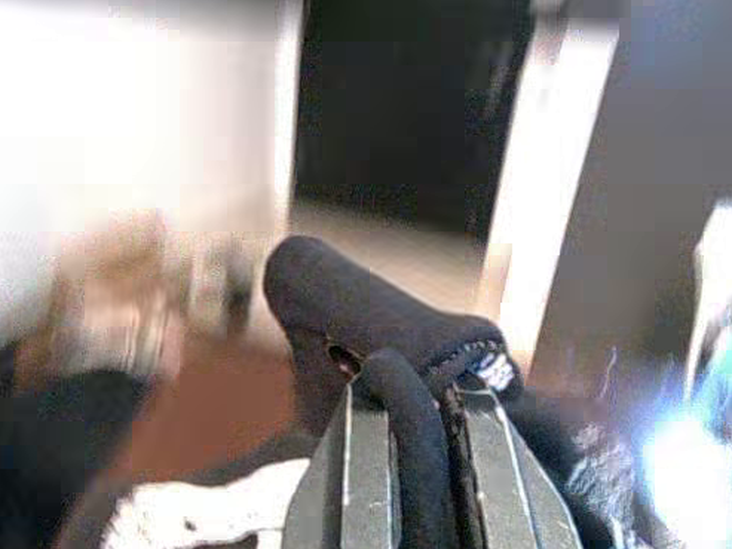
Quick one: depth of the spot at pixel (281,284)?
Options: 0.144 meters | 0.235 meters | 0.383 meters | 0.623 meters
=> 0.144 meters
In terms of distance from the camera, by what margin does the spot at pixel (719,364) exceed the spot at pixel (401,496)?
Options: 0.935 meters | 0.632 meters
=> 0.935 meters
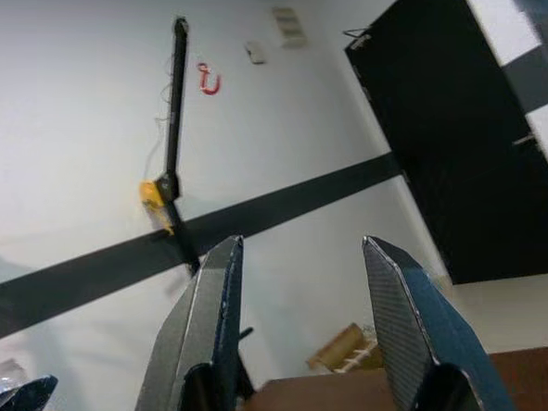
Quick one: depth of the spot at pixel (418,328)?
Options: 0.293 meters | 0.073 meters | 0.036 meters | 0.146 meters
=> 0.073 meters
